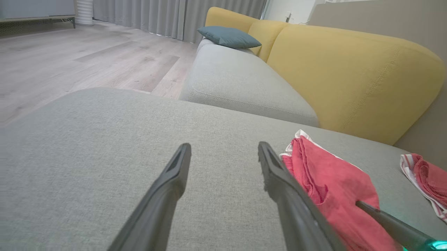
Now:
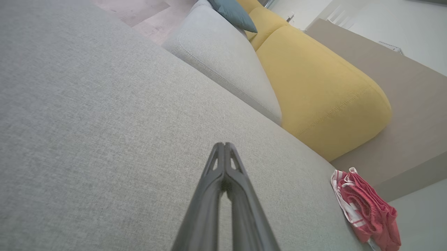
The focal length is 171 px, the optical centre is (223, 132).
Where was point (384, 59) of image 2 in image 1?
[407, 12]
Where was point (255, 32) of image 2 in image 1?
[260, 45]
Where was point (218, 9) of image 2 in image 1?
[218, 42]
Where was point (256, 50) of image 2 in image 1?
[266, 61]
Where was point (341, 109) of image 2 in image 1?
[380, 83]
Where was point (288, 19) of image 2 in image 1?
[287, 19]
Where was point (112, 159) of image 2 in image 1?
hidden
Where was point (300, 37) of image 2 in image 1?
[305, 30]
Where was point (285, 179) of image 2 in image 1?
hidden
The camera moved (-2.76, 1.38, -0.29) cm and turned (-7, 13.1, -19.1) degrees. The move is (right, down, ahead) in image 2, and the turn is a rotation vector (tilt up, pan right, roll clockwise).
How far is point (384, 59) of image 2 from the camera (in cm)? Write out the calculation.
Same point in image 1: (407, 12)
Lens distortion: too large to triangulate
Depth: about 88.0 cm
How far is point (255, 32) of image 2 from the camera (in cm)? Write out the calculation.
Same point in image 1: (260, 45)
Lens distortion: small
Without the rotation = (260, 45) rotated by (7, -13.1, 19.1) degrees = (253, 33)
Disparity in x = 253 - 255 = -2 px, too small to triangulate
Depth: about 165.9 cm
